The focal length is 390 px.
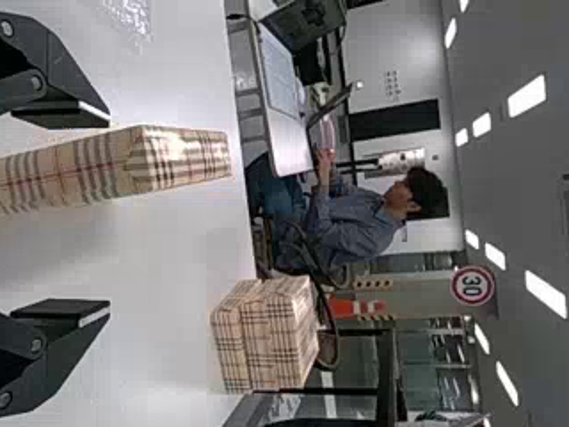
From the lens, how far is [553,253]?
408.1cm

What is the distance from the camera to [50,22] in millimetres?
256

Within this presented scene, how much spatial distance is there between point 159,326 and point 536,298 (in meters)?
5.386

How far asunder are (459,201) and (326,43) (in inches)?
269.22

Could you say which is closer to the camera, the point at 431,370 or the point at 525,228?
the point at 525,228

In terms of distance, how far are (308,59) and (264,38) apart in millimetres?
449

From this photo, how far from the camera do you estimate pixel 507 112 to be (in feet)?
16.553

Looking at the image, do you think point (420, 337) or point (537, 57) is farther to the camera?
point (420, 337)

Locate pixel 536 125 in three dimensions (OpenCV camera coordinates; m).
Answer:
(2.717, -0.953, 4.217)

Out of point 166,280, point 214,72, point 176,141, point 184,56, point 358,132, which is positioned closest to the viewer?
point 176,141

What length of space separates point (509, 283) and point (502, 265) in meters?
0.344

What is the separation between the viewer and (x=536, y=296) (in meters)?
4.643

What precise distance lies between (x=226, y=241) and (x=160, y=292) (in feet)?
0.514

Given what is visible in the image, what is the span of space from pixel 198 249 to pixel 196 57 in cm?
23.6

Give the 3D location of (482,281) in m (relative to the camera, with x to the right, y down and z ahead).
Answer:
(2.182, 0.756, 4.304)

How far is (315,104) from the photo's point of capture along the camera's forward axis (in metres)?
1.839

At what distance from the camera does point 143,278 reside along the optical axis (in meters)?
0.326

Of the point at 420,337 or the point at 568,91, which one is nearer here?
the point at 568,91

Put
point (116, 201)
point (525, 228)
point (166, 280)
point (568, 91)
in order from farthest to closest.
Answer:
1. point (525, 228)
2. point (568, 91)
3. point (166, 280)
4. point (116, 201)

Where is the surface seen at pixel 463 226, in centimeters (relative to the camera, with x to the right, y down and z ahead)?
(348.2, 26.1, 762.0)

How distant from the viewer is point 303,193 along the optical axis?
6.927 feet

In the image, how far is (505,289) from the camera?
5728 millimetres

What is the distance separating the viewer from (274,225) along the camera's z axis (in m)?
1.822
